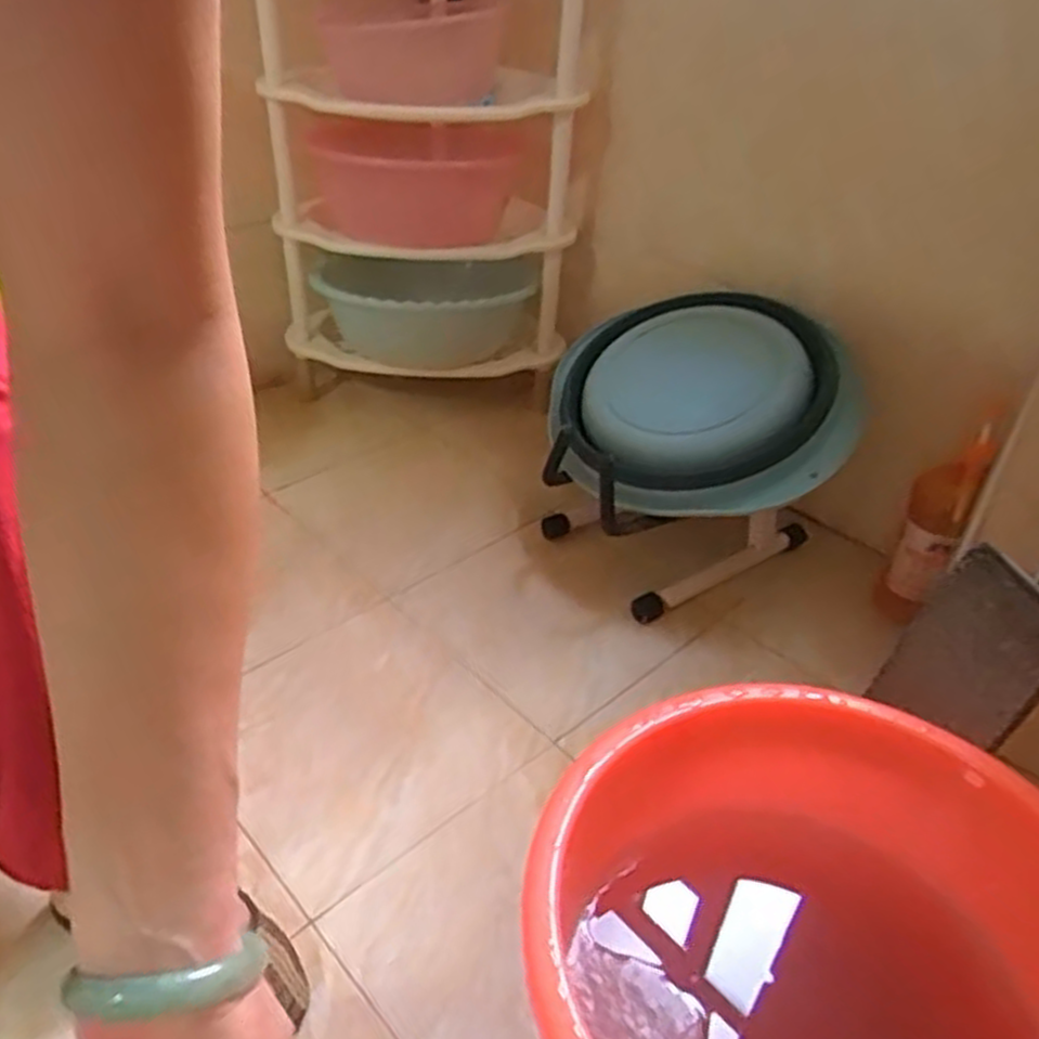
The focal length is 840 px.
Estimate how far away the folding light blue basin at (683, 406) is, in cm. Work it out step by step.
Edge pixels: (548, 408), (864, 408)
True span: about 39.5 cm
Apparent span = 864 - 548 = 316 px
Depth = focal length * true span / apparent span = 840 * 39.5 / 316 = 105.0 cm
